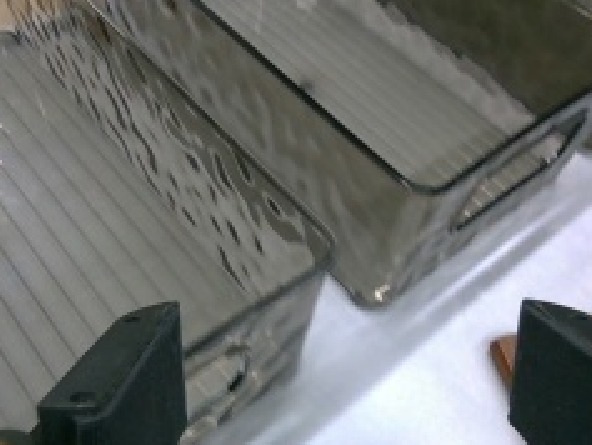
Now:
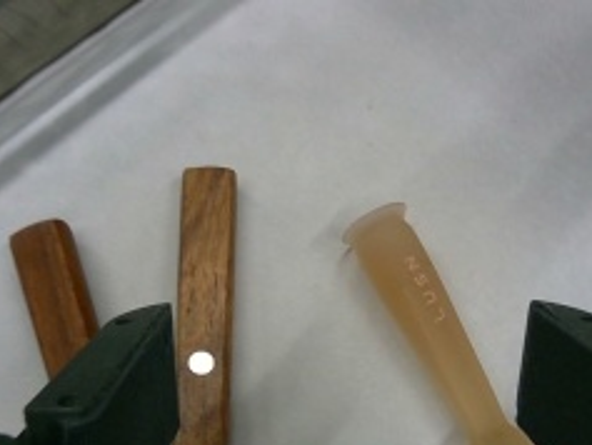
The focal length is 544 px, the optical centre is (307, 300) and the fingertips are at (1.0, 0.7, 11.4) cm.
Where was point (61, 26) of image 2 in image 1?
[500, 206]
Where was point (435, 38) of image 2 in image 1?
out of view
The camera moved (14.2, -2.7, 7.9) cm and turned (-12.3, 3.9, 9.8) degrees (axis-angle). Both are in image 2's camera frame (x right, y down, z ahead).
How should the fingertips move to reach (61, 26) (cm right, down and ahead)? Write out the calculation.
In image 1: (500, 206)
Lens distortion: small
Without the rotation = (500, 206) rotated by (12.3, -3.9, -9.8) degrees = (441, 52)
Shift in x = 441 - 61 = 380 px
Pixels from centre = 441 - 307 = 134 px
Depth = (focal length * move right - pixels from centre * move ahead) / shift = (544 * 14.2 - 134 * 7.9) / 380 = (7724.8 - 1058.6) / 380 = 6666.2 / 380 = 17.5 cm
Right of the camera = (x - centre x) * depth / focal length = (61 - 307) * 17.5 / 544 = -7.9 cm
Down from the camera = (y - centre y) * depth / focal length = (26 - 300) * 17.5 / 544 = -8.8 cm
From the fingertips = (right, down, depth) - fingertips = (-7.9, -8.8, 17.5) - (1.0, 0.7, 11.4) = (-8.9, -9.5, 6.1) cm
Between the fingers? no
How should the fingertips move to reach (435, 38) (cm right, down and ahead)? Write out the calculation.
In image 1: out of view, so can't triangulate
Depth ~ 20.4 cm
Right of the camera = (x - centre x) * depth / focal length = (435 - 307) * 20.4 / 544 = 4.8 cm
Down from the camera = (y - centre y) * depth / focal length = (38 - 300) * 20.4 / 544 = -9.8 cm
From the fingertips = (right, down, depth) - fingertips = (4.8, -9.8, 20.4) - (1.0, 0.7, 11.4) = (3.8, -10.5, 9.0) cm
Between the fingers? no
